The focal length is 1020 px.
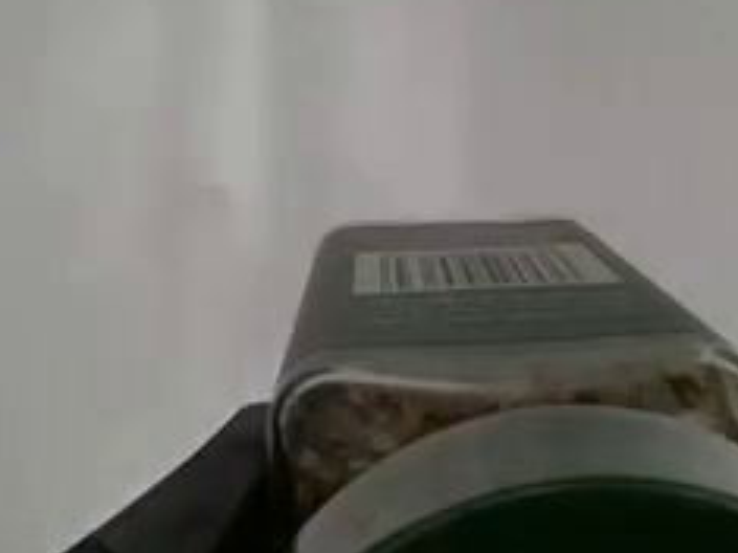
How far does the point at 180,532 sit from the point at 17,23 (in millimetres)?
259

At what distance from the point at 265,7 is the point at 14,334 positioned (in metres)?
0.12

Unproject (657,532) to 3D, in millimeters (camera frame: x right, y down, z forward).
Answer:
(18, 16, 64)

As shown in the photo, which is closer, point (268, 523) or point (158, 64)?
point (268, 523)

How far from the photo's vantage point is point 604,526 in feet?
0.21

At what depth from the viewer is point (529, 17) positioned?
294mm

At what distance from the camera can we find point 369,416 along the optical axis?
0.09 m

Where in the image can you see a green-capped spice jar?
[491,347]

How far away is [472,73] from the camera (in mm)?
294

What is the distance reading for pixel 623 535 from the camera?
64 millimetres

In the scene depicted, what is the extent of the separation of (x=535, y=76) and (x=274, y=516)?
0.23 metres

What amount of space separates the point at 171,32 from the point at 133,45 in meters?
0.01

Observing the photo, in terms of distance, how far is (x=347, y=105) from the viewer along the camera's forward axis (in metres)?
0.30

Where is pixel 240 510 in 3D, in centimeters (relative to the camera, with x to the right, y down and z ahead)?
(-1.0, 1.8, 7.9)

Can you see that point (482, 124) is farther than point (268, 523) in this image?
Yes

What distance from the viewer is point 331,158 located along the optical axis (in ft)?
0.97

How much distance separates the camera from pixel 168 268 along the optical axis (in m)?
0.30
